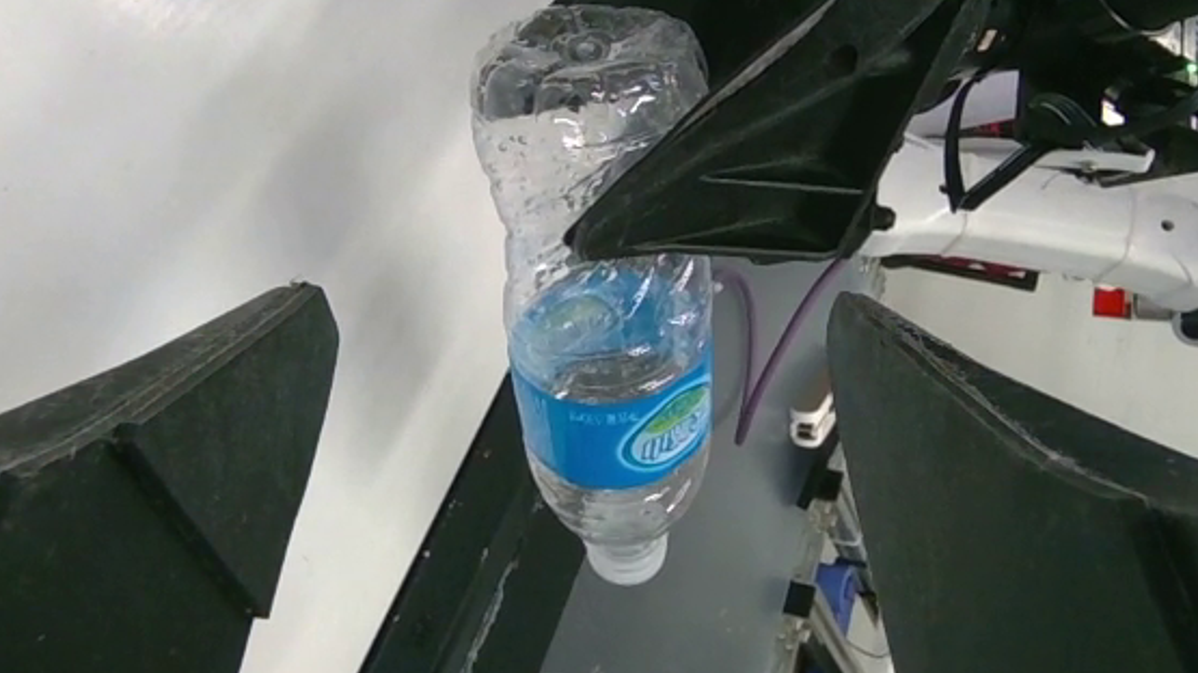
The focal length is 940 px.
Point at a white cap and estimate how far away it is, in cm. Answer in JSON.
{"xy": [629, 564], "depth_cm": 33.9}
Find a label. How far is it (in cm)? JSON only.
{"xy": [609, 445], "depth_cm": 28.2}
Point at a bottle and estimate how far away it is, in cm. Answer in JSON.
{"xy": [590, 78], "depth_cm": 23.8}
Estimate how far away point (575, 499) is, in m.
0.301
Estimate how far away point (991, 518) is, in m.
0.084
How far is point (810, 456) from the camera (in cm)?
91.9
